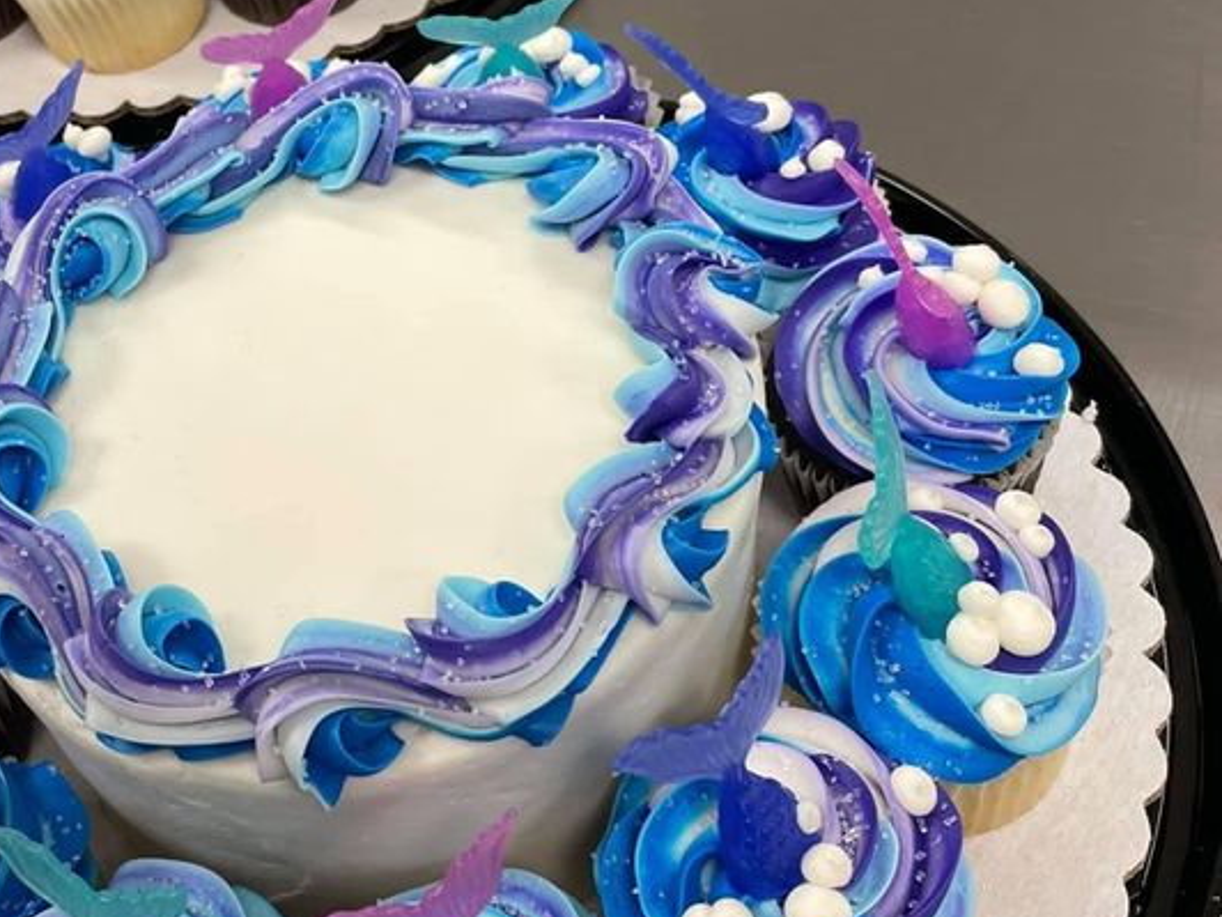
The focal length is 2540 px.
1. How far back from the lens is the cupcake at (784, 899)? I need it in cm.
It's roughly 52.9 centimeters from the lens.
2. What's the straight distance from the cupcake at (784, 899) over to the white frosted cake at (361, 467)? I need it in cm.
approx 12.7 centimeters
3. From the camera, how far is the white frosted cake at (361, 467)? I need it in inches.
Somewhere near 21.5 inches.
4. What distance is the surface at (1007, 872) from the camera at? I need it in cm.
Maybe 58.7 centimeters.
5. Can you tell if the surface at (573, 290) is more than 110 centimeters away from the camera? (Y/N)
N
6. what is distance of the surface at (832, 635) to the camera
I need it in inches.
Somewhere near 22.4 inches.
